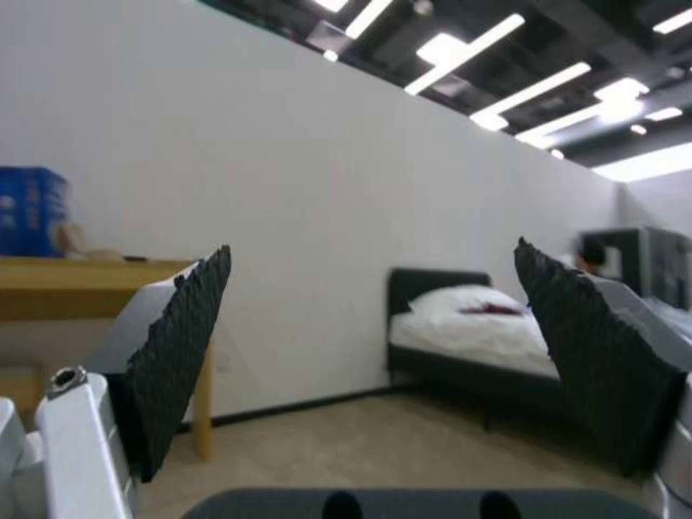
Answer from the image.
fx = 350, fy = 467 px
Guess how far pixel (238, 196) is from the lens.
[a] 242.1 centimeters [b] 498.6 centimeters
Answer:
a
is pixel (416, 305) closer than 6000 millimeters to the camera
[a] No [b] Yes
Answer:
b
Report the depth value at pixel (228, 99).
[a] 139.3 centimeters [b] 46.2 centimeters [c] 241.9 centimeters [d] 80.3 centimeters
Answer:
c
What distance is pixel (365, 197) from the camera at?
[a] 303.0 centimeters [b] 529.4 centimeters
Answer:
a
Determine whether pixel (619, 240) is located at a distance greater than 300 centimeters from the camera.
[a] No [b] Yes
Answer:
b
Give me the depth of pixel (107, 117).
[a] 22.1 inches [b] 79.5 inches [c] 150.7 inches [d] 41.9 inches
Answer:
b
